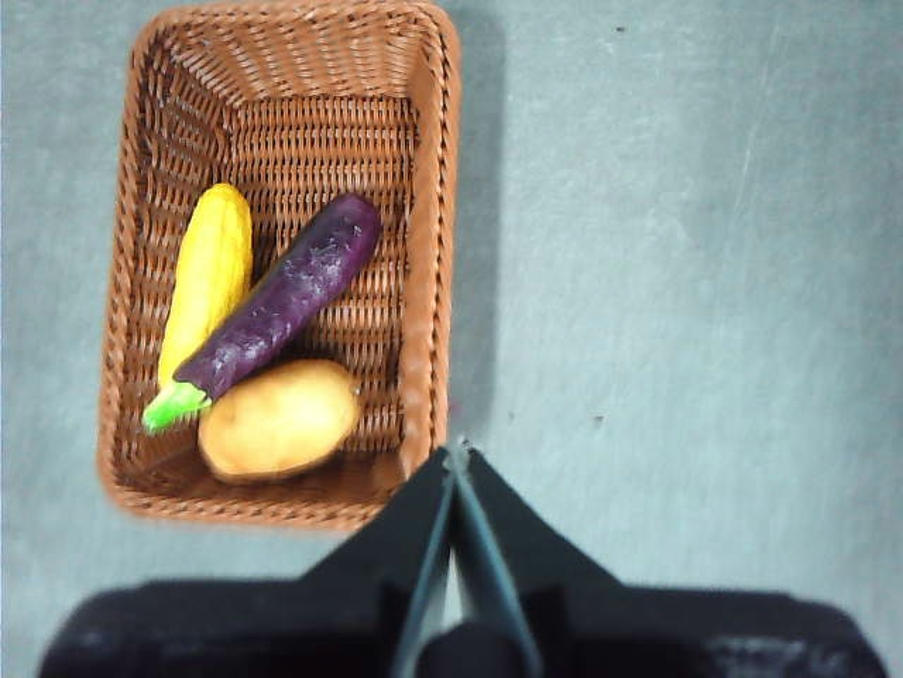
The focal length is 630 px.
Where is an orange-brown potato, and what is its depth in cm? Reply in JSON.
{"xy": [278, 418], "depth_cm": 32.8}
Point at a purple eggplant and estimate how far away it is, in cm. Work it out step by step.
Location: (284, 300)
Opposite edges: (182, 416), (372, 205)
Apparent size = sqrt((372 - 182)^2 + (416 - 205)^2) = 284 px
True size ≈ 15.1 cm
Distance from the camera = focal length * true size / apparent size = 630 * 15.1 / 284 = 33.5 cm
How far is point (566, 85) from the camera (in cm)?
40.6
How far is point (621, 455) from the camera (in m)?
0.39
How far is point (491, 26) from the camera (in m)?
0.41
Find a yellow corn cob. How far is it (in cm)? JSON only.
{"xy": [206, 277], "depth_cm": 35.8}
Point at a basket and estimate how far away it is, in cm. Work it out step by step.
Location: (425, 283)
Opposite edges: (112, 254), (450, 269)
Apparent size = sqrt((450 - 112)^2 + (269 - 254)^2) = 338 px
True size ≈ 18.4 cm
Distance from the camera = focal length * true size / apparent size = 630 * 18.4 / 338 = 34.3 cm
